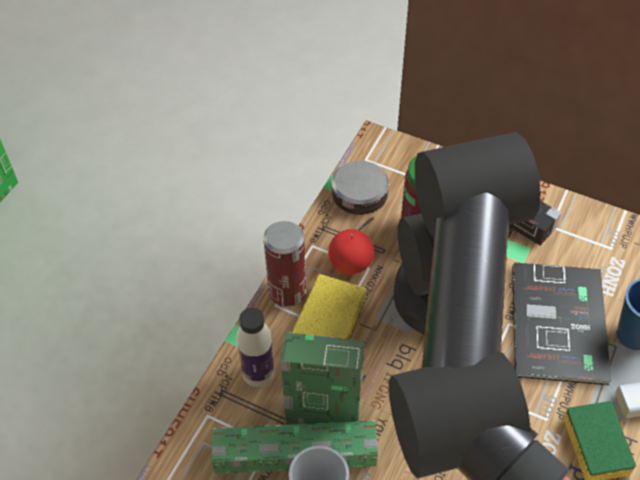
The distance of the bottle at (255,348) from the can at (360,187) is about 1 ft.
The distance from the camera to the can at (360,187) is 4 ft.
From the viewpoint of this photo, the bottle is 4 ft away.
